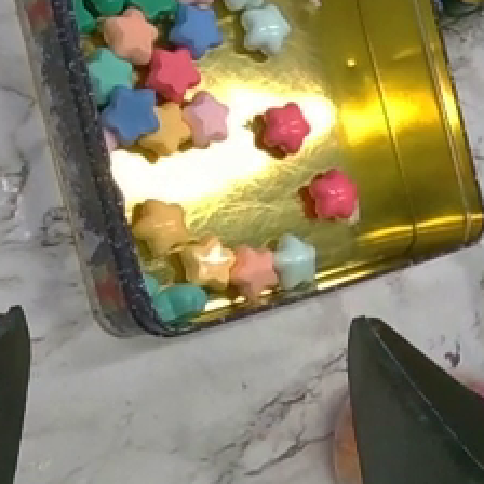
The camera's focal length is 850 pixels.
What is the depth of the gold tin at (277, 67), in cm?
37.6
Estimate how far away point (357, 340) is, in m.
0.139
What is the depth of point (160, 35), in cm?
36.5
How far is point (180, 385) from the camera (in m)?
0.358
